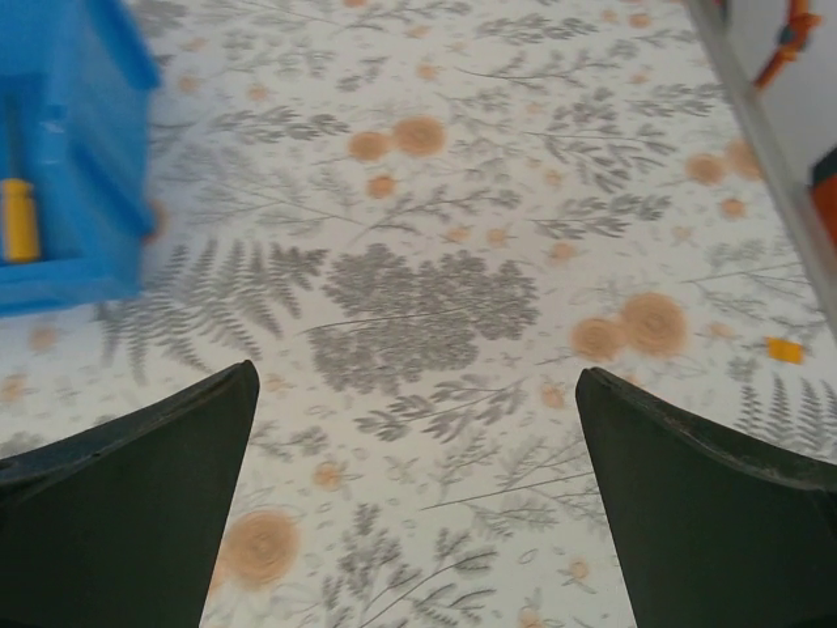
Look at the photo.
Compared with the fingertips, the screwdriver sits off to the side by 26.1 cm to the left.
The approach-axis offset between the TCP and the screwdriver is 16.4 cm.
